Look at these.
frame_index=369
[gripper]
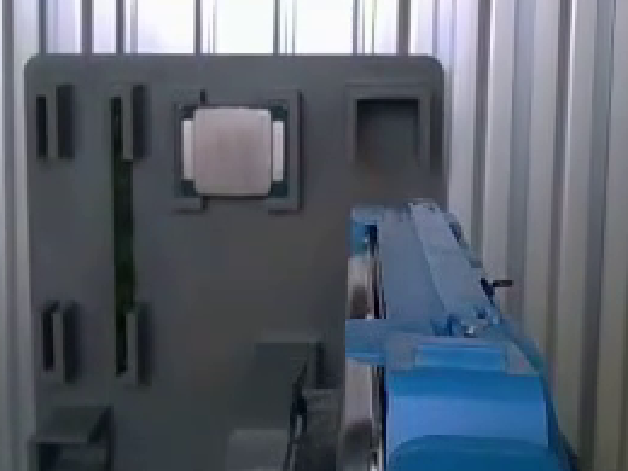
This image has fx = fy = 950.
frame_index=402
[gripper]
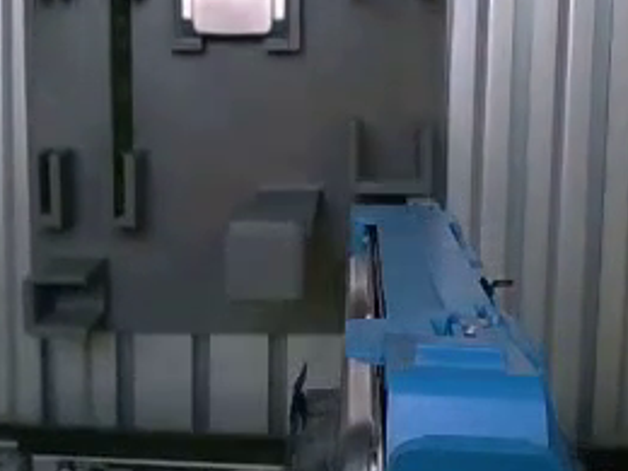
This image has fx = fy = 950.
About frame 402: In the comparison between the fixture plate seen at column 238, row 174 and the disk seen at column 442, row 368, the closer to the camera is the disk.
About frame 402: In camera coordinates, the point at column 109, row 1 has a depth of 447 millimeters.
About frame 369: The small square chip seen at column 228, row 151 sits 452 millimeters from the camera.
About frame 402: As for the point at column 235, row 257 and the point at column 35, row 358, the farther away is the point at column 35, row 358.
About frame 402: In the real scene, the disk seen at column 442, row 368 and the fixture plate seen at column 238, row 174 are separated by 368 millimeters, point to point.
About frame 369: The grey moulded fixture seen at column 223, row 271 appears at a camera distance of 478 millimeters.
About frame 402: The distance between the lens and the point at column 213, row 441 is 488 millimeters.
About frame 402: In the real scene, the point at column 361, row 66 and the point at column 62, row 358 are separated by 214 millimeters, point to point.
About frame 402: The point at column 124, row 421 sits 505 millimeters from the camera.
